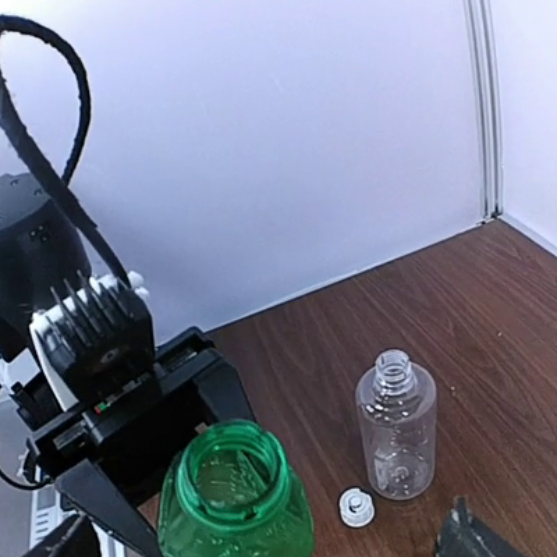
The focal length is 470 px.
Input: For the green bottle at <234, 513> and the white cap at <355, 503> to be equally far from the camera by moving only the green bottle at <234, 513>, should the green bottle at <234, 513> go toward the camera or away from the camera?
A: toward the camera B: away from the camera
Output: B
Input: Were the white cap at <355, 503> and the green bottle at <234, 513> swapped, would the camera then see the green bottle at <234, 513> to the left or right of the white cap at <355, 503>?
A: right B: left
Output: A
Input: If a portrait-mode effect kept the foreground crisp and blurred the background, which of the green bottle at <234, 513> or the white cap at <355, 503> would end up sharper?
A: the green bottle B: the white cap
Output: A
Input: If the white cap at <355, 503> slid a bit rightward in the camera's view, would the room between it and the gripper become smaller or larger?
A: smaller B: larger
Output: B
